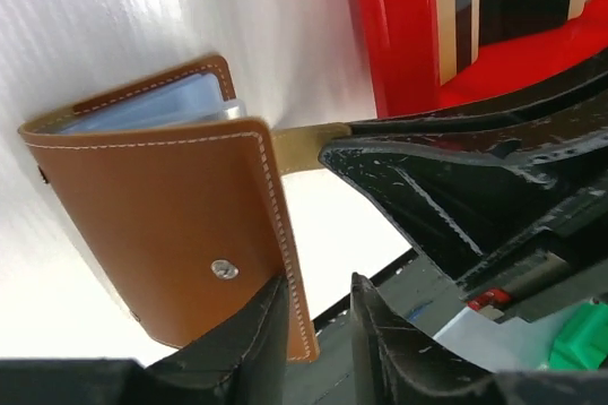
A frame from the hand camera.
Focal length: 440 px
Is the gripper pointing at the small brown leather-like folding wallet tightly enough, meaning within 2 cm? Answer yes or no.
no
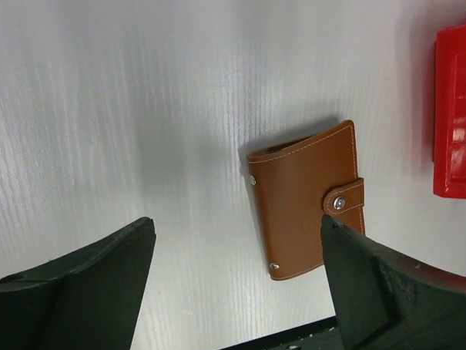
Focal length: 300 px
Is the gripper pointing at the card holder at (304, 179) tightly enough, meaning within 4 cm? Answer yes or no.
no
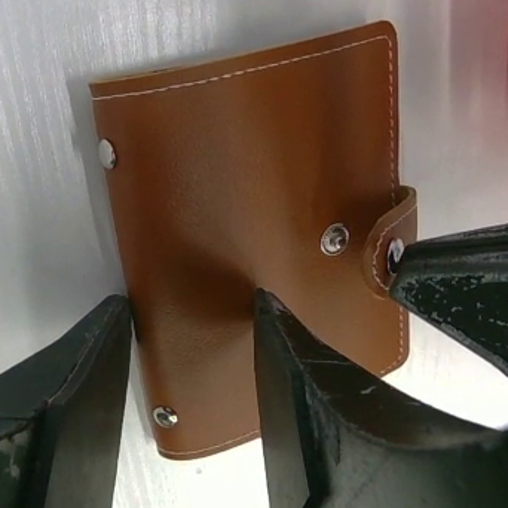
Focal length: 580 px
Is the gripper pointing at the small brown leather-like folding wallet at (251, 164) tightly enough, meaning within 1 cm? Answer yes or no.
no
